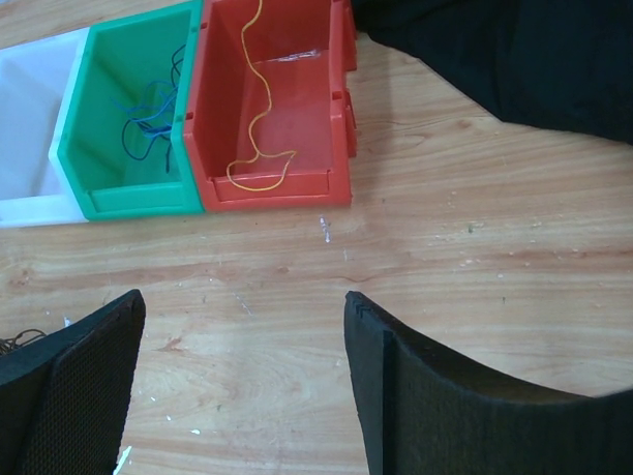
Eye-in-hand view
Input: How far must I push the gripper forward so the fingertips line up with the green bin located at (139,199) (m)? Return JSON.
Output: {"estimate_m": 0.195}
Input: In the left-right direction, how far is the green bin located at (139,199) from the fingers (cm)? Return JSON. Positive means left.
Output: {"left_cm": 10.1}
